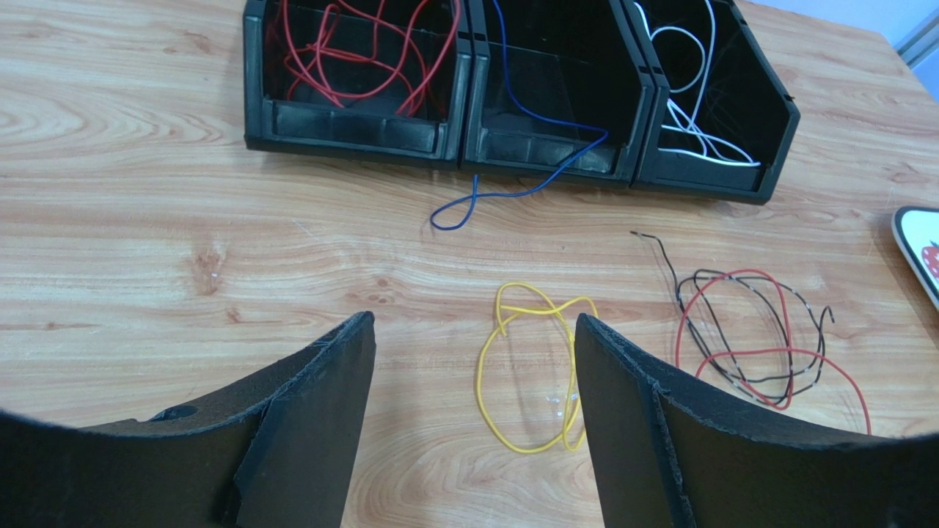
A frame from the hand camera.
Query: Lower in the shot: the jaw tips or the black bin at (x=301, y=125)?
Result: the jaw tips
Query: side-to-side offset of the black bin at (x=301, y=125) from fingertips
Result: left by 3.8 inches
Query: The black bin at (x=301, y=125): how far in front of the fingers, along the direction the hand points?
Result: 5.8 inches
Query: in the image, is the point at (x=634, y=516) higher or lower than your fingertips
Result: lower
